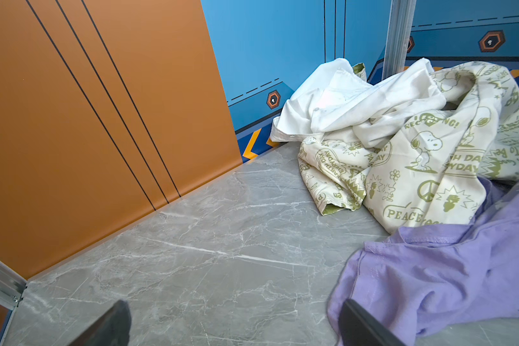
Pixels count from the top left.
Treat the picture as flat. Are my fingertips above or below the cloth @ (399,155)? Below.
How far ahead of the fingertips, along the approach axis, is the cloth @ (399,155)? 24.6 centimeters forward.
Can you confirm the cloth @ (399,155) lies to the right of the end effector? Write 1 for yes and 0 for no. 1
